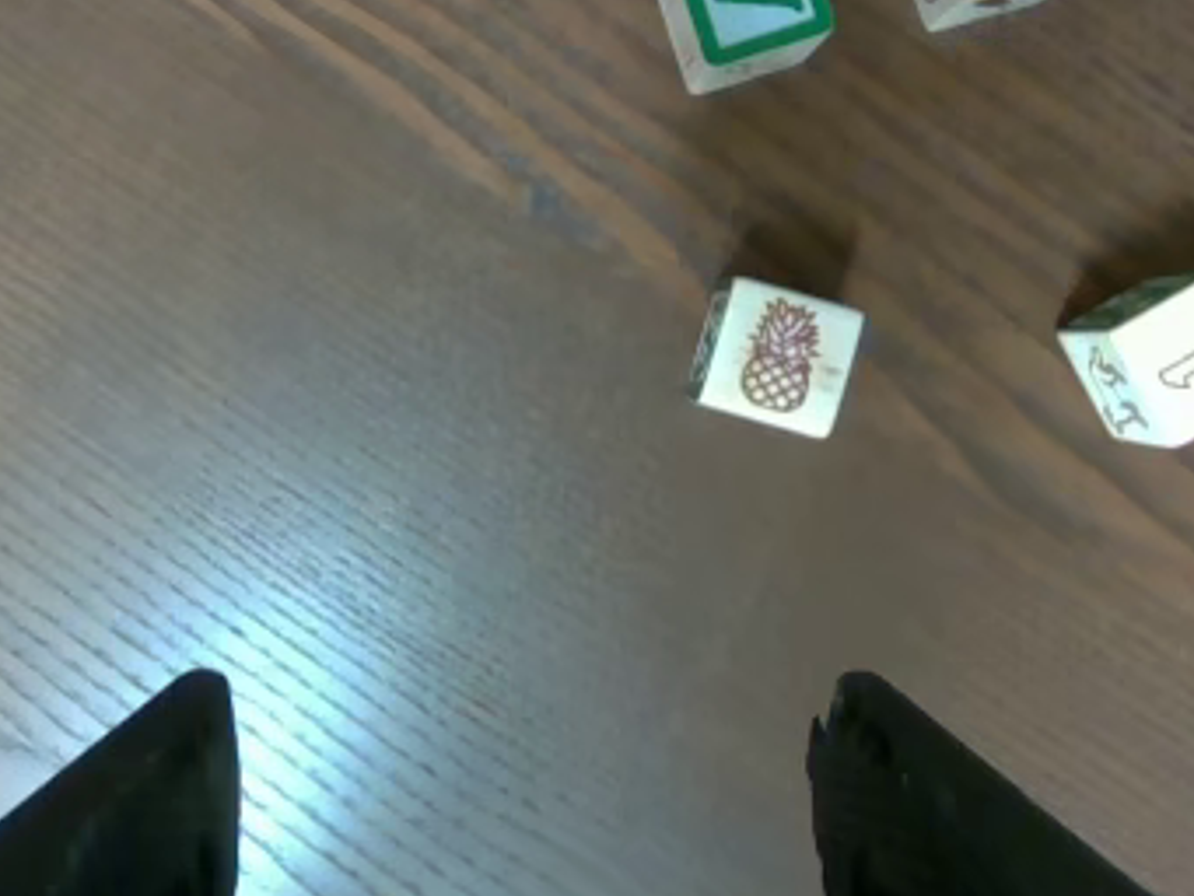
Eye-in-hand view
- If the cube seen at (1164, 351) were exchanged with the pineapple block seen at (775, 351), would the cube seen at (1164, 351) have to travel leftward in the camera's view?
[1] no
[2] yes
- [2]
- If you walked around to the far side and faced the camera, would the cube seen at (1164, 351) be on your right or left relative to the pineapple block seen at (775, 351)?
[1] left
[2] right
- [1]
